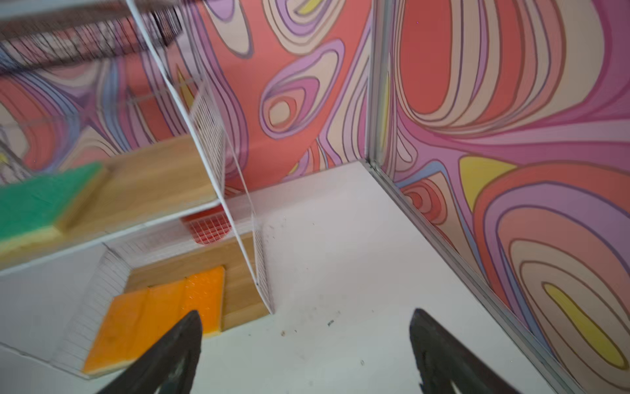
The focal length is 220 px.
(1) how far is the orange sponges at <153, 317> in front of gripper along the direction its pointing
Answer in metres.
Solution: 0.191 m.
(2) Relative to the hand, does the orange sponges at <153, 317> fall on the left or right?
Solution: Left.
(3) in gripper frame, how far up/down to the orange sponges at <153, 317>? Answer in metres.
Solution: Down: 0.256 m.
